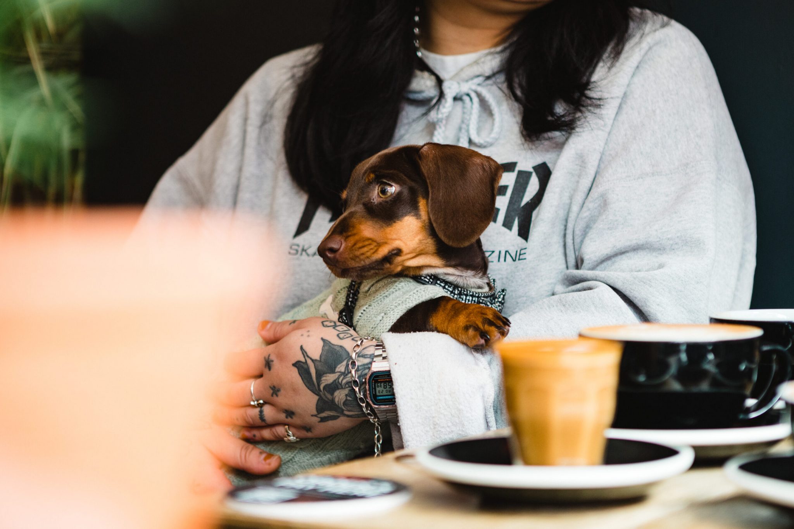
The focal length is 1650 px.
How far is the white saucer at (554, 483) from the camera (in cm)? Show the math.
Opposite edges: (419, 462), (692, 462)
Actual size ~ 13.2 cm
Size in pixels = 692 - 419 = 273 px
Depth = focal length * actual size / size in pixels = 1650 * 13.2 / 273 = 79.8 cm
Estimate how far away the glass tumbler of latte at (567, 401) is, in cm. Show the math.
Opposite edges: (559, 339), (559, 465)
Actual size ~ 6.4 cm
Size in pixels = 465 - 339 = 126 px
Depth = focal length * actual size / size in pixels = 1650 * 6.4 / 126 = 83.8 cm
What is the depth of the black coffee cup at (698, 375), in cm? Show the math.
Opposite edges: (580, 331), (789, 362)
Actual size ~ 11.5 cm
Size in pixels = sqrt((789 - 580)**2 + (362 - 331)**2) = 211 px
Depth = focal length * actual size / size in pixels = 1650 * 11.5 / 211 = 89.9 cm
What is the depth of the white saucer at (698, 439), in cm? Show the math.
Opposite edges: (608, 437), (789, 416)
Actual size ~ 9.9 cm
Size in pixels = sqrt((789 - 608)**2 + (437 - 416)**2) = 182 px
Depth = focal length * actual size / size in pixels = 1650 * 9.9 / 182 = 89.8 cm
